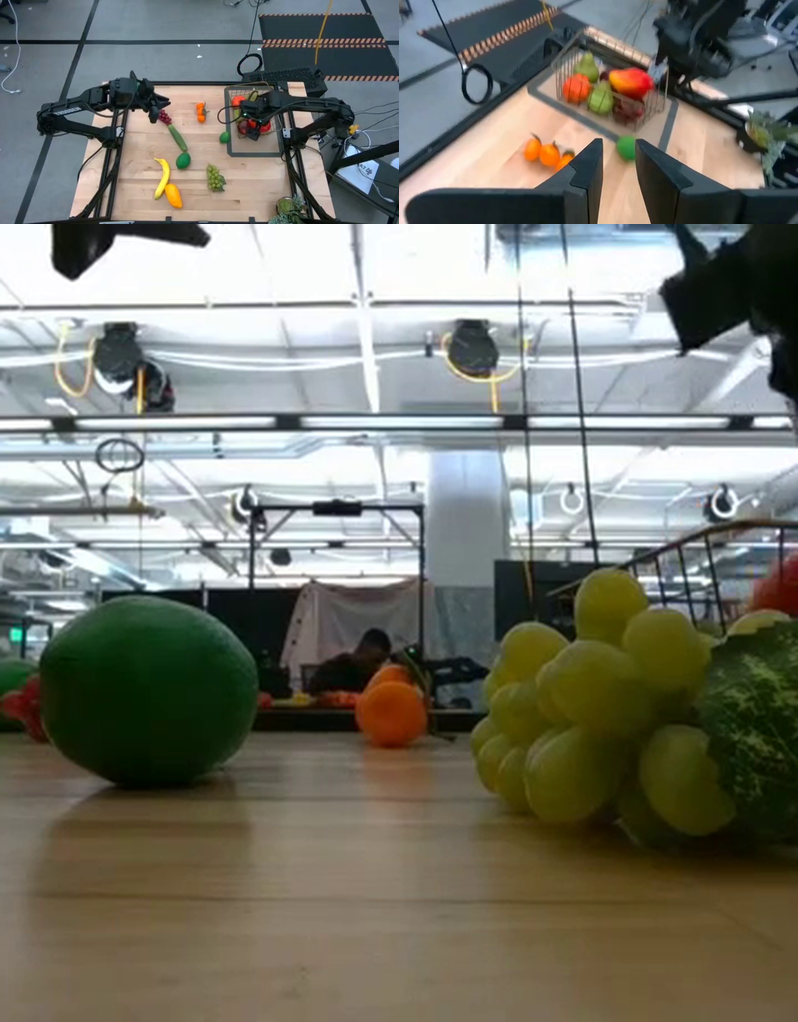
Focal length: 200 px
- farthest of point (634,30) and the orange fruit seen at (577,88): point (634,30)
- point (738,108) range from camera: 28.5 inches
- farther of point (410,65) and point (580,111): point (410,65)
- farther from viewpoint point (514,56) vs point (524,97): point (514,56)
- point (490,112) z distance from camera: 18.9 inches
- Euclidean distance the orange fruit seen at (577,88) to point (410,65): 69.3 inches
